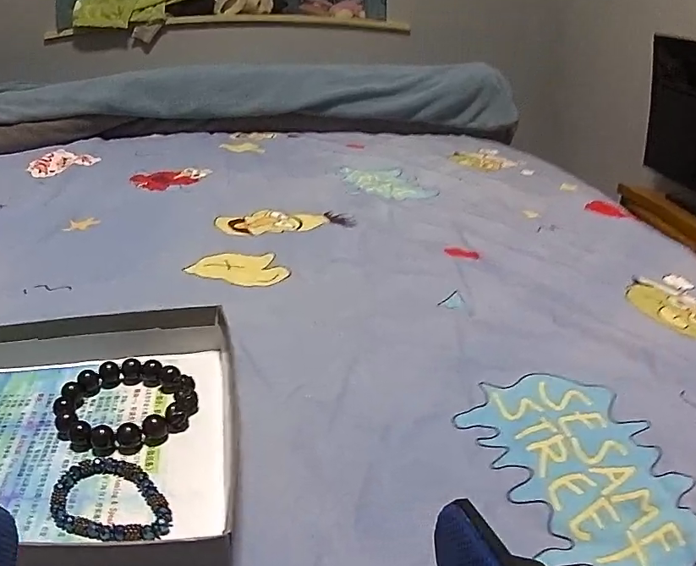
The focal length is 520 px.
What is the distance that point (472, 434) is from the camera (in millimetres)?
285

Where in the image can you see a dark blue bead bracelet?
(112, 499)

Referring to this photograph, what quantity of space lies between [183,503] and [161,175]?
0.687 m

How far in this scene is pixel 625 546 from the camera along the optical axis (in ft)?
0.721

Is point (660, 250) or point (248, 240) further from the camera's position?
point (660, 250)

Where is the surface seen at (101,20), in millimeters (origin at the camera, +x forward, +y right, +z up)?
(1869, -969, 1185)

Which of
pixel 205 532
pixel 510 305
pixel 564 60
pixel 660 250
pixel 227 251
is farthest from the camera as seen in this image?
pixel 564 60

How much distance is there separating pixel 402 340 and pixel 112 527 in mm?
241

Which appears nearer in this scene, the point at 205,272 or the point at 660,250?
the point at 205,272

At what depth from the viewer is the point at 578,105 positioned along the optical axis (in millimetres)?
1985

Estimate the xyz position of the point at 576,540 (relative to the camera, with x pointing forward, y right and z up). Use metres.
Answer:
(0.222, 0.123, -0.120)

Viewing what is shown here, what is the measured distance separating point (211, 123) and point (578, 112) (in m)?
1.595

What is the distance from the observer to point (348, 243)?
549mm

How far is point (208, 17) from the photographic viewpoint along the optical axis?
2051 millimetres

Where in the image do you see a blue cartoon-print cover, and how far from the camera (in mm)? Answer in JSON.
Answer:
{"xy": [397, 337], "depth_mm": 380}

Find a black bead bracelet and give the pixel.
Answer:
[127,403]

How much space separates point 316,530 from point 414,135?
43.19 inches

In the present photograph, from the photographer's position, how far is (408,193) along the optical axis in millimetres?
738

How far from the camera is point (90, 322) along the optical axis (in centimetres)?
31.8

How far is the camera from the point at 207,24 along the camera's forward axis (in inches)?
81.10
